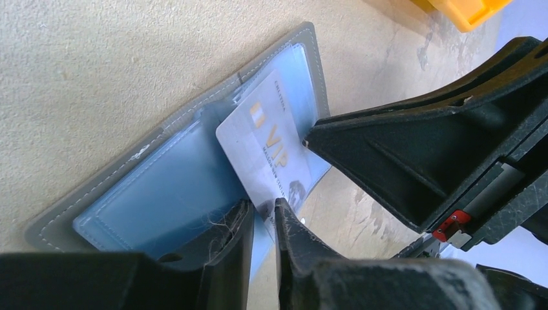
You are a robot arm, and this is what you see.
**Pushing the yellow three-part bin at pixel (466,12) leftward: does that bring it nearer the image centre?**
yes

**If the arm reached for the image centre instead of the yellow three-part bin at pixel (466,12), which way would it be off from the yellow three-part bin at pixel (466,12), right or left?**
left

